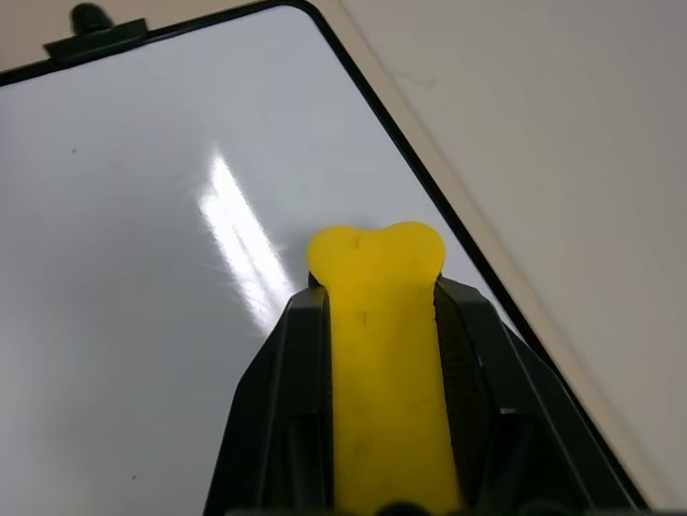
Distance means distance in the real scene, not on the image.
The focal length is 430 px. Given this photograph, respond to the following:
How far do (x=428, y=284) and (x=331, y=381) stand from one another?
1.32 inches

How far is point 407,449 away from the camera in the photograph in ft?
0.260

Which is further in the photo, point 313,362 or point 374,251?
point 374,251

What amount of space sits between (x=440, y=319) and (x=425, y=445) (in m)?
0.025

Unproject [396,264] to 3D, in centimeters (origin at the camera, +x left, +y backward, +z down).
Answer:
(-1.4, -9.9, 0.2)

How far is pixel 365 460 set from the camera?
0.252 feet

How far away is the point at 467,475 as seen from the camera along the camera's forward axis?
2.81 inches

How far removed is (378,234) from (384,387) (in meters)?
0.037

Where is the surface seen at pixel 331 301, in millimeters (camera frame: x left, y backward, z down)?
(2, -95, 10)

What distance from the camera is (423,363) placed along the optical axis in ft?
0.290

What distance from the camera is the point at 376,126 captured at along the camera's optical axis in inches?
5.16

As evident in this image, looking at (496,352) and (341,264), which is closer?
(496,352)

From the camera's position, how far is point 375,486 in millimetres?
76

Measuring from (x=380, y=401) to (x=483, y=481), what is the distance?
0.077 feet

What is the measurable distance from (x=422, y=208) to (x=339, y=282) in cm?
4.2

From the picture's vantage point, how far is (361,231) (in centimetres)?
10.8

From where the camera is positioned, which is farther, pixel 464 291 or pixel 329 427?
pixel 464 291

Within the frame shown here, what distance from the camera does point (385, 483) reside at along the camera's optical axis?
76 mm

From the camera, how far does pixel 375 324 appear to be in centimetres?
9.2

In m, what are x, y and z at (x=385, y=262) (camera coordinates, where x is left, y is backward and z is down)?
(-0.011, -0.099, 0.001)
